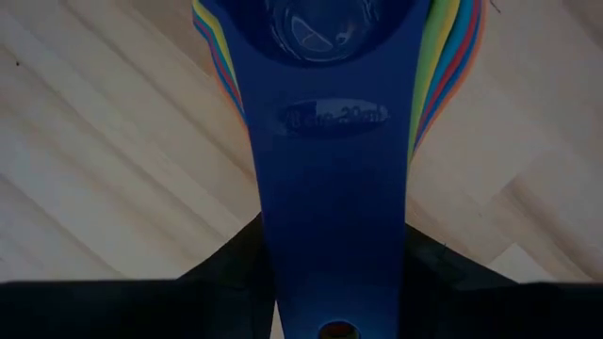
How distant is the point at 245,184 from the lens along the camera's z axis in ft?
0.521

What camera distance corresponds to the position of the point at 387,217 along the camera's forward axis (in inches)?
2.68

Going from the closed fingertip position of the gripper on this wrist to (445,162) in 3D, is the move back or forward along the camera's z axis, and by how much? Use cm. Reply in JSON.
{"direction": "forward", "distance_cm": 4.4}

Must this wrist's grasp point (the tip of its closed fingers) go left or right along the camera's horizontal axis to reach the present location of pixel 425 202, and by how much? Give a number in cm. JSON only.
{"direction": "right", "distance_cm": 5.3}

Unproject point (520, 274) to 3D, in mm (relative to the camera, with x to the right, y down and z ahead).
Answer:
(116, 54, 161)

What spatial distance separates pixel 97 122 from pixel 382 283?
160mm

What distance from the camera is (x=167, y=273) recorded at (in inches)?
6.60

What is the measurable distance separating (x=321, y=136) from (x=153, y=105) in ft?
0.415

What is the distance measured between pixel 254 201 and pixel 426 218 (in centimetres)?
9.0

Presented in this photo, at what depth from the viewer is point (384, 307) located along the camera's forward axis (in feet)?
0.258

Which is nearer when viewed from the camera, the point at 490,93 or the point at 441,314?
the point at 441,314

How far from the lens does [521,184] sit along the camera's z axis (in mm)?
154

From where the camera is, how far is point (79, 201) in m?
0.163

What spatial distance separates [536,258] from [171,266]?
19.6 centimetres

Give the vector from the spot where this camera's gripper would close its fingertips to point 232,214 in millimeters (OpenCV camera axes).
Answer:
(-48, 3, 52)

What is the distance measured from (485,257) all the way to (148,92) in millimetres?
195

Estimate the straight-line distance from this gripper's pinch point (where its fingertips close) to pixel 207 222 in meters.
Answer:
0.081

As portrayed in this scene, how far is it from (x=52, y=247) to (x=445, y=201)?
0.704 feet

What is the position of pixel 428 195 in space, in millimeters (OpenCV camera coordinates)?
(64, 12, 156)

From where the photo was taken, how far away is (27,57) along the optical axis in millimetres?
154

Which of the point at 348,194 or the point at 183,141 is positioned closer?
the point at 348,194

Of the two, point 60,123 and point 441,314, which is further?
point 60,123

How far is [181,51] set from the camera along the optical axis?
5.93 inches

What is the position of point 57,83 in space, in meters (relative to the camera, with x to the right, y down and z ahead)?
(-0.126, -0.046, 0.155)

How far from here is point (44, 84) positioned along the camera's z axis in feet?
0.509
